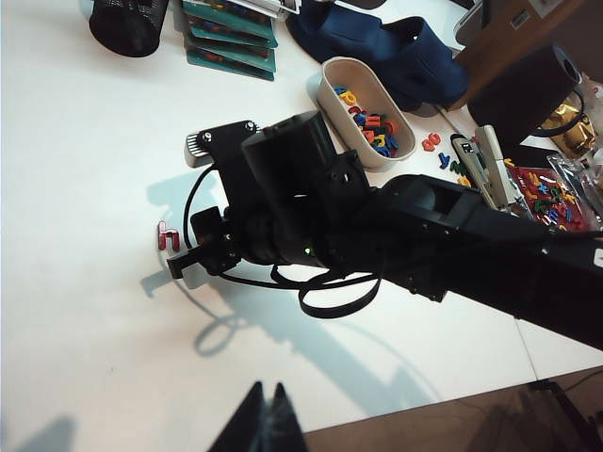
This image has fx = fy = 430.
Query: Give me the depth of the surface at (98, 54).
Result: 0.521 m
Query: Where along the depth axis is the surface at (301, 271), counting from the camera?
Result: 0.515 m
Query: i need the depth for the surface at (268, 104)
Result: 0.620 m
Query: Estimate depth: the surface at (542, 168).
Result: 0.903 m
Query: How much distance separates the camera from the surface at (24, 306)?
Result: 0.371 m
